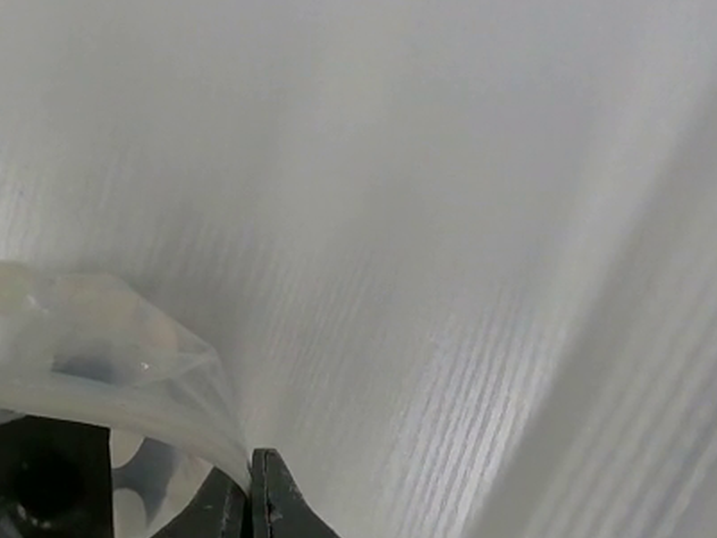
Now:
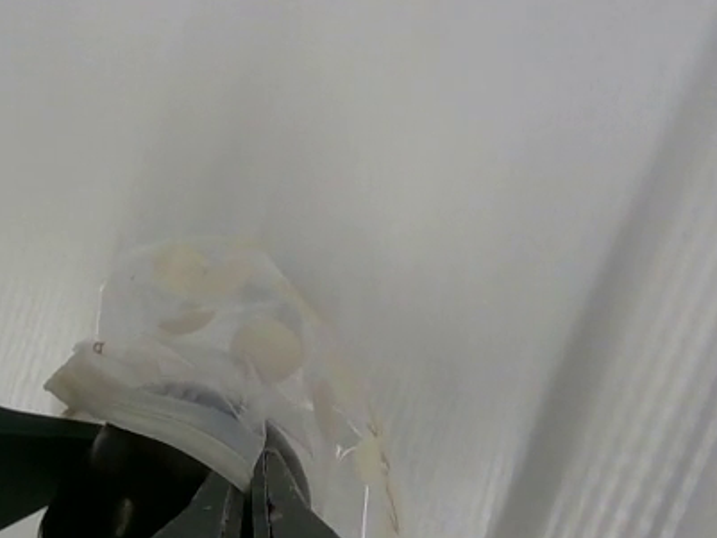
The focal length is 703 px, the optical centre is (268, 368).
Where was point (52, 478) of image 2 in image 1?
moved
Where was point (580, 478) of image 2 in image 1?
[581, 469]
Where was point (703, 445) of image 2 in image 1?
[716, 435]
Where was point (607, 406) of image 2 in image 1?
[616, 391]
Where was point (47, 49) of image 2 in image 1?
out of view
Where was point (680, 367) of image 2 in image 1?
[700, 348]
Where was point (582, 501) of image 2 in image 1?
[580, 494]
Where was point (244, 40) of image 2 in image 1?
out of view
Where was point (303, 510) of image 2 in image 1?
on the gripper
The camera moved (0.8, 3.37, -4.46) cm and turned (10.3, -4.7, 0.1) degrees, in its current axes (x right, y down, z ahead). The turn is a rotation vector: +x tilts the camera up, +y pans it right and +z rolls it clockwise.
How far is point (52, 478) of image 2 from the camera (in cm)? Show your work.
Same point in image 1: it moved, so can't triangulate
Depth ~ 18.5 cm
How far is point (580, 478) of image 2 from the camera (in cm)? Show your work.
Same point in image 1: (581, 469)
Lens distortion: small
Corrected for the turn = (581, 469) rotated by (-10.3, 4.7, -0.1) degrees = (669, 610)
Shift in y = 610 - 478 = 132 px
Pixels from centre = 610 - 368 = 242 px
Depth = (focal length * move down - pixels from centre * move ahead) / shift = (703 * 3.37 - 242 * (-4.46)) / 132 = (2369.11 - (-1079.32)) / 132 = 3448.43 / 132 = 26.1 cm
